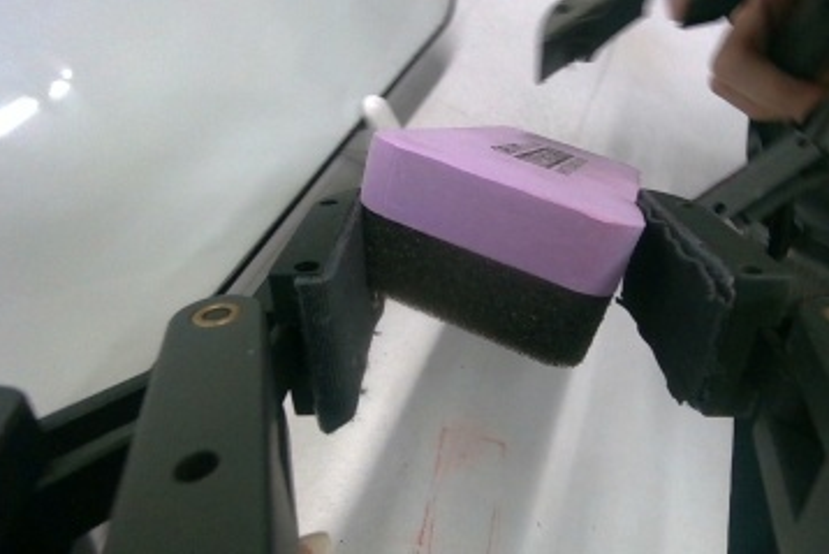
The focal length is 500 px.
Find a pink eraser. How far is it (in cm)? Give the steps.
Position in the image: (512, 195)
Edge pixels: (369, 150), (635, 239)
Size in the image = √((635 − 369)² + (239 − 150)²) = 280 px
Real size ≈ 5.0 cm
Distance = focal length × real size / size in the image = 500 × 5.0 / 280 = 8.9 cm
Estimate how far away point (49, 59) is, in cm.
11.3
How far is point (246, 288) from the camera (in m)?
0.183
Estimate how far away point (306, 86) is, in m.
0.177
